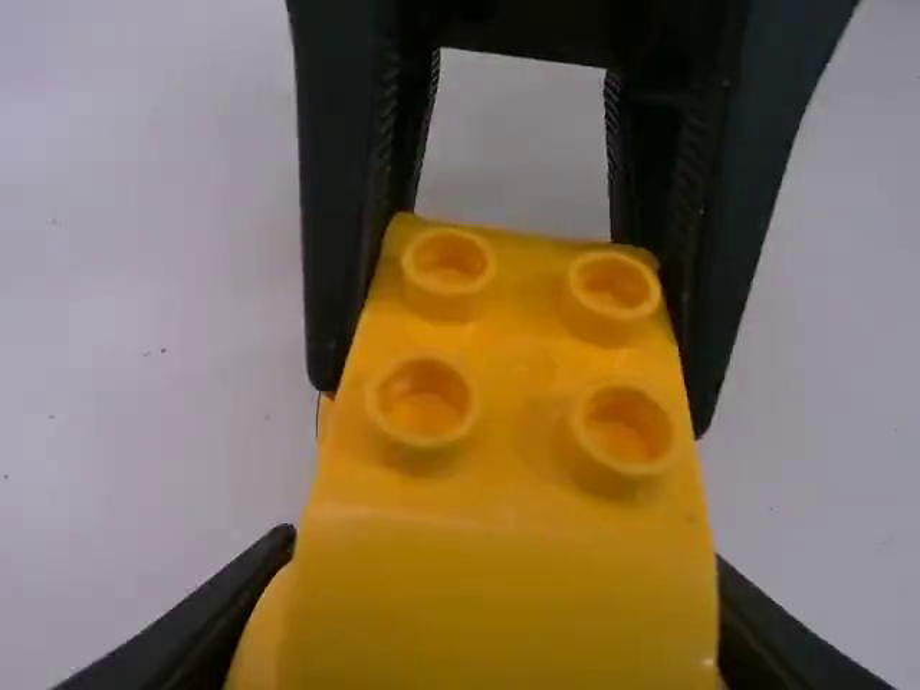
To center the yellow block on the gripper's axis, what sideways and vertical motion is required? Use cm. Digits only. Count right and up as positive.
(+0.3, +3.5)
